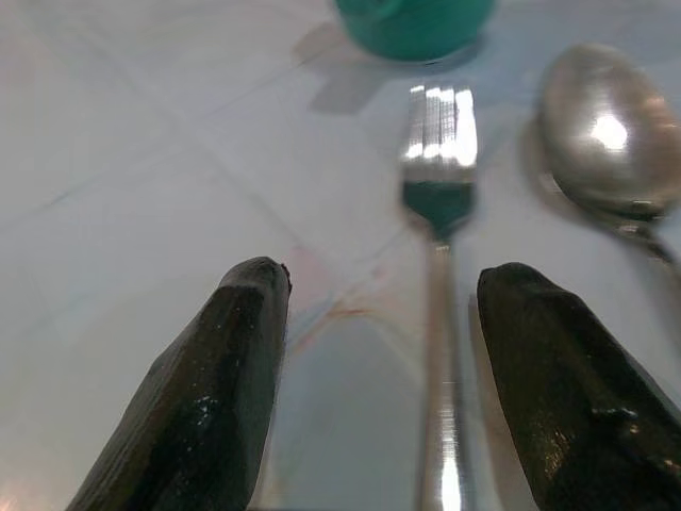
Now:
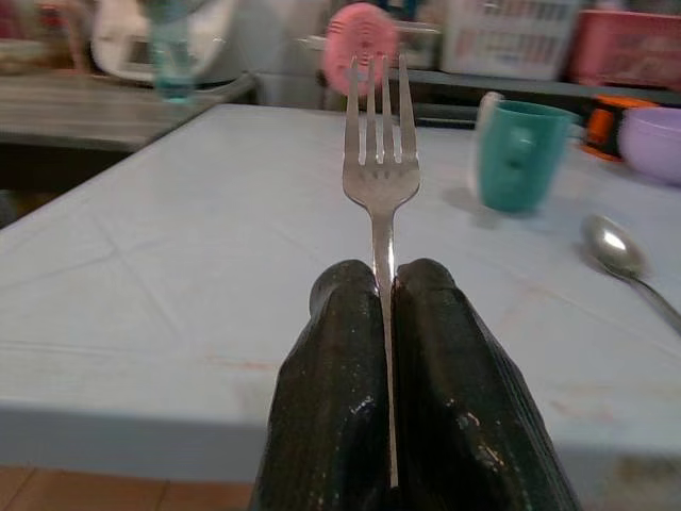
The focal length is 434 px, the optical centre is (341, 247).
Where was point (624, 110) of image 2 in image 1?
out of view
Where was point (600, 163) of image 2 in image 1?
out of view
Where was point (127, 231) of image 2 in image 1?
out of view
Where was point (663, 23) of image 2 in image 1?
out of view
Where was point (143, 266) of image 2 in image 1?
out of view
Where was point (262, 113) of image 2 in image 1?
out of view
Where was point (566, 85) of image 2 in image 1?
out of view
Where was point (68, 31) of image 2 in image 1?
out of view
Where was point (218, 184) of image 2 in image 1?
out of view
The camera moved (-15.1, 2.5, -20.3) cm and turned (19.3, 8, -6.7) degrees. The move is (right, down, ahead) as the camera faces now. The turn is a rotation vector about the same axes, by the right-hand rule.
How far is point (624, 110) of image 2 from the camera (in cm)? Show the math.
In image 1: out of view, so can't triangulate
Depth ≈ 63.0 cm
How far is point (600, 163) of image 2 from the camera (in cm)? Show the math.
In image 1: out of view, so can't triangulate
Depth ≈ 61.9 cm
